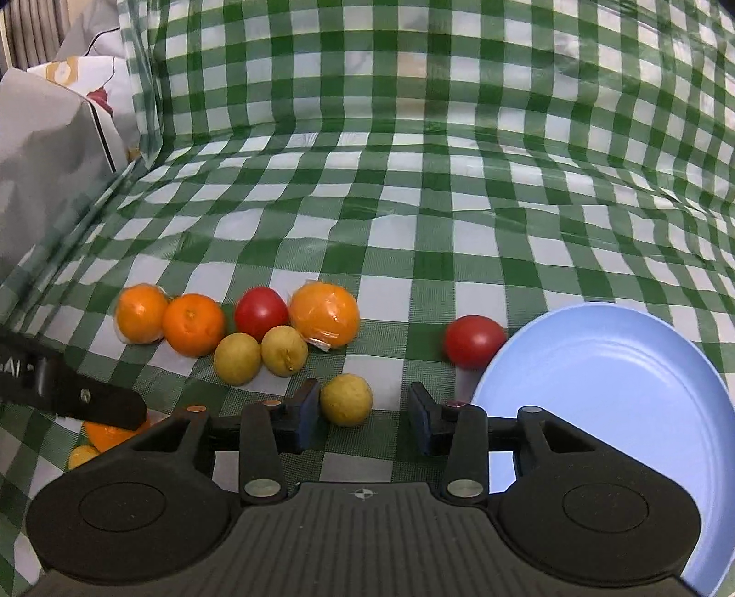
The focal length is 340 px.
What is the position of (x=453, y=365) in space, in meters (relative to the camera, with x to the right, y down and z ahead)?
(0.048, 0.031, 0.178)

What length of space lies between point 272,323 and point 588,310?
0.18m

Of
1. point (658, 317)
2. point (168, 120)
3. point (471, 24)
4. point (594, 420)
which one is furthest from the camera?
point (168, 120)

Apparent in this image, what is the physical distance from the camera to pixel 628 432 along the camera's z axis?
138 millimetres

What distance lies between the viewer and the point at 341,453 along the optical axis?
0.15 m

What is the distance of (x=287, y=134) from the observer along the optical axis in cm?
37.4

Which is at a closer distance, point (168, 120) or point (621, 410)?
point (621, 410)

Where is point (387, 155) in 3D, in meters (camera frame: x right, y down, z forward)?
(0.023, -0.151, 0.319)

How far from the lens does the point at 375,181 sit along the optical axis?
11.62 inches

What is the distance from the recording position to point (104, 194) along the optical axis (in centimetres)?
30.2

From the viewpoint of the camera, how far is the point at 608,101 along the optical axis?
0.919 ft

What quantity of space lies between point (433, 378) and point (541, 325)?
0.06m

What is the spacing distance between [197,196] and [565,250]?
1.080 ft

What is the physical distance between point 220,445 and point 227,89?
42.7 cm

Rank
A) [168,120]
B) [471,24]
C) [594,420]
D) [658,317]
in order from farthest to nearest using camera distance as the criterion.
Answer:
[168,120] > [471,24] > [658,317] > [594,420]

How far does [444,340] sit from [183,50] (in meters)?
0.46

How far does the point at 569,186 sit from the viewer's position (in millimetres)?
282

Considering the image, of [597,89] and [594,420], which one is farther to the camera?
[597,89]

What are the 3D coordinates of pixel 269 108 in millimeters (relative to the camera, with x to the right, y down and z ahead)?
(-116, -244, 360)

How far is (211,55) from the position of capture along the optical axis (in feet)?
1.03

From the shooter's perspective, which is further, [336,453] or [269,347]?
[269,347]

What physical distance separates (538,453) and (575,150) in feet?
1.37

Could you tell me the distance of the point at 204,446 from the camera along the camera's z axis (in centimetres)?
7.5
